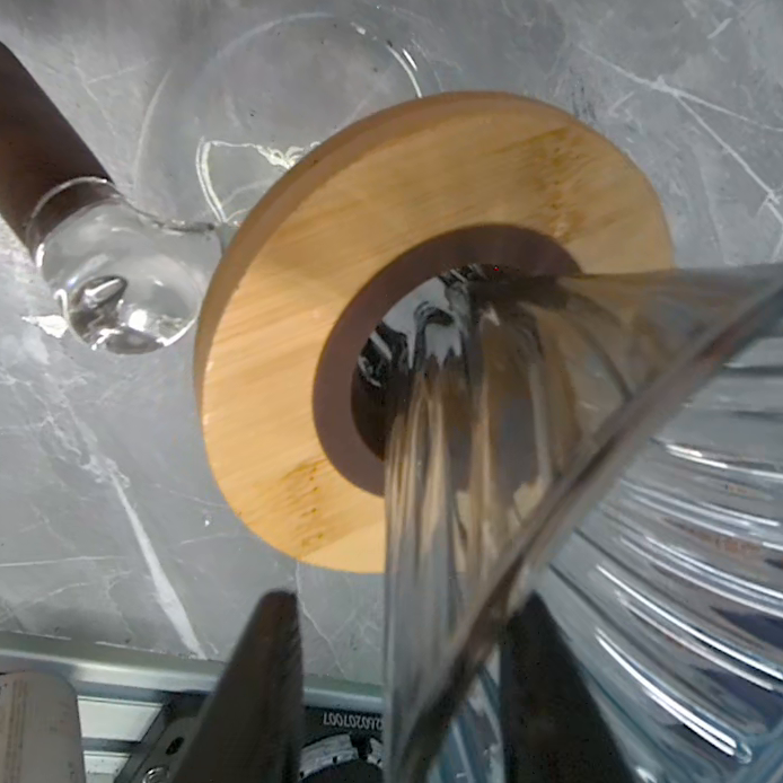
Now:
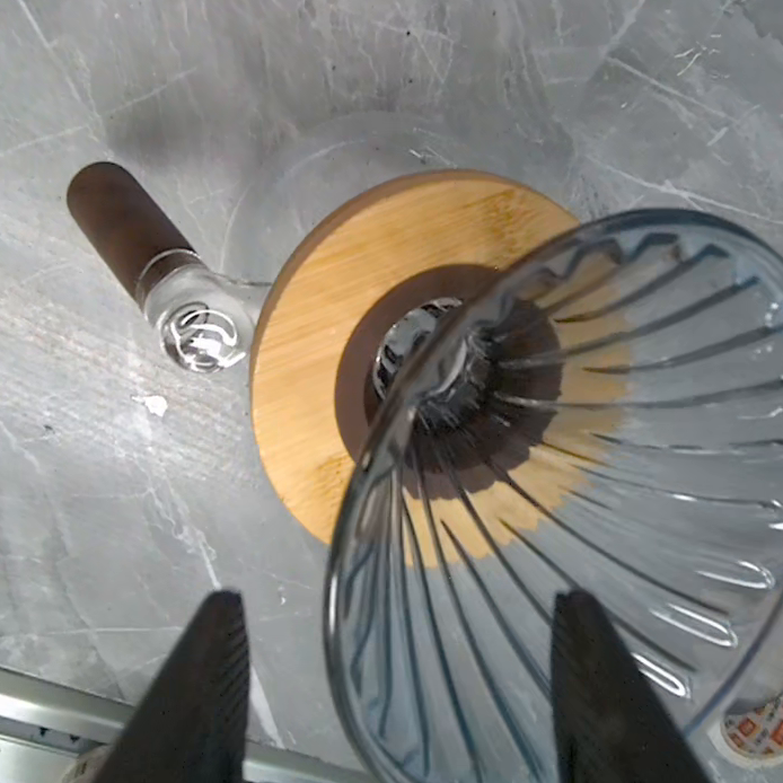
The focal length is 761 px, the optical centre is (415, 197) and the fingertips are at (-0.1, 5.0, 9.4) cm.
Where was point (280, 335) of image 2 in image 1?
[243, 321]
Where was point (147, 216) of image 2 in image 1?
[40, 124]
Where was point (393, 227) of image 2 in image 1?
[404, 178]
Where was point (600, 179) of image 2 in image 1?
[590, 72]
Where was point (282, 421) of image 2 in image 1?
[240, 428]
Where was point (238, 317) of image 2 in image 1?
[179, 285]
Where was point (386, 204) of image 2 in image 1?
[397, 148]
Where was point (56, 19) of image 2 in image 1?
out of view
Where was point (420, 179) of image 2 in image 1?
[440, 110]
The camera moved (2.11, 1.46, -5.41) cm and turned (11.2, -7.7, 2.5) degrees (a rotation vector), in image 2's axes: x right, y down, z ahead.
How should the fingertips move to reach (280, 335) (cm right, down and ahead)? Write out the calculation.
Same point in image 1: (243, 321)
Lens distortion: small
Corrected for the turn = (243, 321) rotated by (-11.2, 7.7, -2.5) degrees = (351, 482)
Shift in y = 482 - 335 = 147 px
Pixels from centre = 482 - 197 = 285 px
Depth = (focal length × move down - pixels from centre × move ahead) / shift = (761 × 1.46 - 285 × (-5.41)) / 147 = (1111.06 - (-1541.85)) / 147 = 2652.91 / 147 = 18.0 cm
Right of the camera ≈ -3.2 cm
Down from the camera ≈ 3.1 cm
Offset = (right, down, depth) - fingertips = (-3.2, 3.1, 18.0) - (-0.1, 5.0, 9.4) = (-3.1, -1.9, 8.6) cm
Between the fingers? no
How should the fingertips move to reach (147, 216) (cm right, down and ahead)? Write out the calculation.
Same point in image 1: (40, 124)
Lens distortion: small
Corrected for the turn = (40, 124) rotated by (-11.2, 7.7, -2.5) degrees = (160, 287)
Shift in y = 287 - 216 = 71 px
Pixels from centre = 287 - 197 = 90 px
Depth = (focal length × move down - pixels from centre × move ahead) / shift = (761 × 1.46 - 90 × (-5.41)) / 71 = (1111.06 - (-486.9)) / 71 = 1597.96 / 71 = 22.5 cm
Right of the camera = (x - centre x) × depth / focal length = (147 - 415) × 22.5 / 761 = -7.9 cm
Down from the camera = (y - centre y) × depth / focal length = (216 - 197) × 22.5 / 761 = 0.6 cm
Offset = (right, down, depth) - fingertips = (-7.9, 0.6, 22.5) - (-0.1, 5.0, 9.4) = (-7.8, -4.4, 13.1) cm
Between the fingers? no
